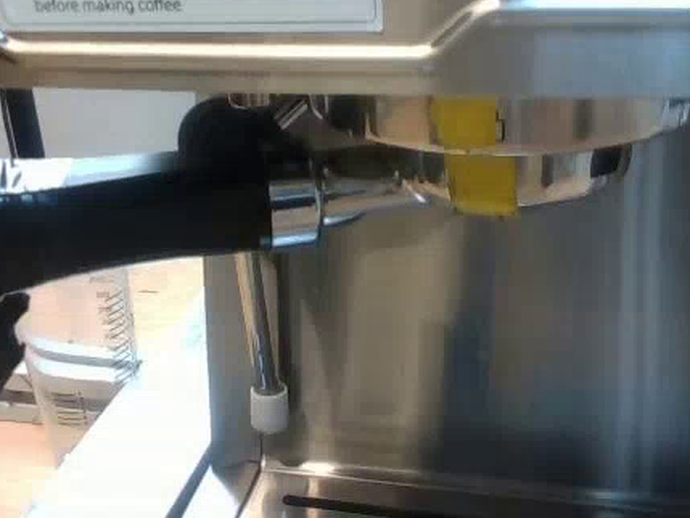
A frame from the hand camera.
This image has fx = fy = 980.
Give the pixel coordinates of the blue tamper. I can't spot any blue tamper.
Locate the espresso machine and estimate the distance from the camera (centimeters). 599,37, 16 centimetres
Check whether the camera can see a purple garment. no
